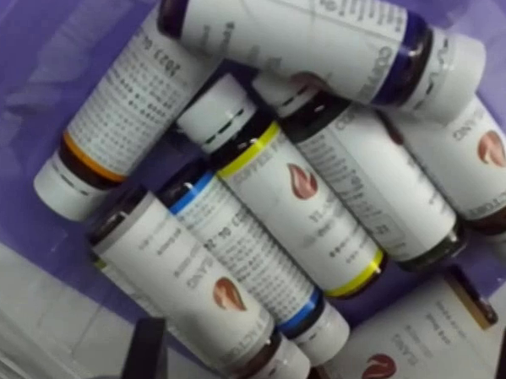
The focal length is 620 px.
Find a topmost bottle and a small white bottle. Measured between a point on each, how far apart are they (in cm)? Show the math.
Topmost bottle: at (263, 15), depth ≈ 14.2 cm
Small white bottle: at (139, 239), depth ≈ 17.1 cm
Gap across the image ≈ 5.9 cm
Depth gap = 17.1 - 14.2 = 2.9 cm
Distance = √(gap across the image² + depth gap²) = √(5.9² + 2.9²) = 6.6 cm
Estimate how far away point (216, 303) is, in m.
0.180
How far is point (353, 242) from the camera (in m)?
0.192
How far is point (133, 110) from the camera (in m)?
0.176
